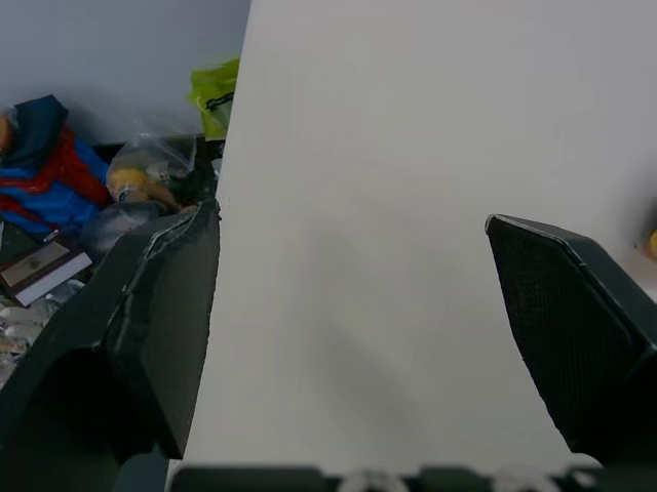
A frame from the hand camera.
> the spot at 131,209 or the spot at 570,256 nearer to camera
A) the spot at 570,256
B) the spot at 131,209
A
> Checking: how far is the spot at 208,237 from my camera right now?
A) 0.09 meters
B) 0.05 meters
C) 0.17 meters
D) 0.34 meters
A
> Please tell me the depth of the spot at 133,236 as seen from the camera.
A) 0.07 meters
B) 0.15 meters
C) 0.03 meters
A
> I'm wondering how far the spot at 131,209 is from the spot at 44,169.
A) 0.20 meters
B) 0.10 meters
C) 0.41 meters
A
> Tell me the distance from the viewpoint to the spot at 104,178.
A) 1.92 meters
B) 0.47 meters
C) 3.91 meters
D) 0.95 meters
D
